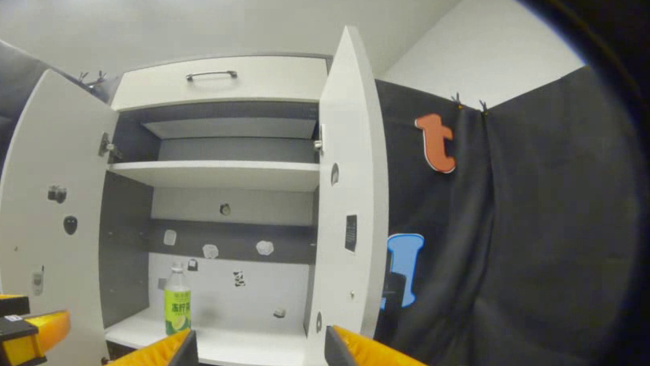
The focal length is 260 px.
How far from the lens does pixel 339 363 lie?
0.330ft

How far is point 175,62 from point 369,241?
657 millimetres

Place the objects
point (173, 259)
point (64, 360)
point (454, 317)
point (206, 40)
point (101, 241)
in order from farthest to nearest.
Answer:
point (206, 40) → point (454, 317) → point (173, 259) → point (101, 241) → point (64, 360)

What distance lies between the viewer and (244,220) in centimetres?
70.7

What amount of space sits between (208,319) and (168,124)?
676 millimetres

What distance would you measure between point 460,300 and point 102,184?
4.405 ft

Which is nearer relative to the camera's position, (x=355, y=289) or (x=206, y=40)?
(x=355, y=289)

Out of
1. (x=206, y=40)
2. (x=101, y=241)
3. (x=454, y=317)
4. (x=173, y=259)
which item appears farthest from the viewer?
(x=206, y=40)

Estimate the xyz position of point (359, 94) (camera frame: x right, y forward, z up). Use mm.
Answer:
(43, 271, 112)

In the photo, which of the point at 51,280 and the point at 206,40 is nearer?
the point at 51,280

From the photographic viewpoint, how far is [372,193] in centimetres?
22.9

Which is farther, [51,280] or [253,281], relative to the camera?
[253,281]

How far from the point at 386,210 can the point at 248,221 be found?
56.7 cm

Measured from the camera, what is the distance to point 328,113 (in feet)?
1.464

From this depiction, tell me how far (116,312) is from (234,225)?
44.6 centimetres

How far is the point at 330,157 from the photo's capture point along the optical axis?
41.7cm

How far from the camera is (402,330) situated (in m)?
0.853

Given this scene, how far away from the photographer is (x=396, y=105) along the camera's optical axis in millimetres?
1037

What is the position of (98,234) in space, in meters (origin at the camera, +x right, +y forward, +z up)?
(-0.476, 0.377, -0.106)

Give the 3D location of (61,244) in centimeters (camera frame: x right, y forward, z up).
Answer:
(-45.3, 25.5, -9.9)

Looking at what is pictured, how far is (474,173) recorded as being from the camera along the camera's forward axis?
103.0 centimetres

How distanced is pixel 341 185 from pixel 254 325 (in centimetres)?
59.4

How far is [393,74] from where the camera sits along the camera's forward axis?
2311 mm
